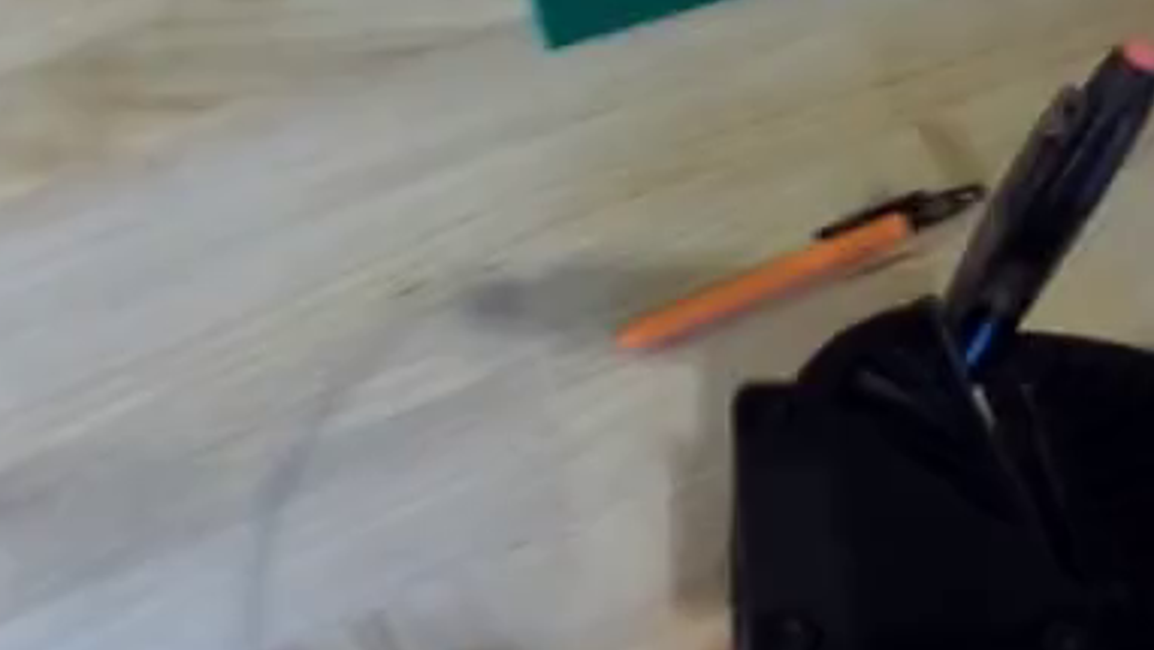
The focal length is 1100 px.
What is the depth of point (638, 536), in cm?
39.1
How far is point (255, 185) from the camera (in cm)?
39.9
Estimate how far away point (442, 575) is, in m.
0.384
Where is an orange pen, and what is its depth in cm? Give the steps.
Location: (883, 228)
Opposite edges: (621, 341), (979, 187)
Apparent span = √((979 - 621)² + (341 - 187)²) = 390 px
Real span ≈ 14.5 cm
Distance from the camera = focal length · real span / apparent span = 1100 · 14.5 / 390 = 40.9 cm
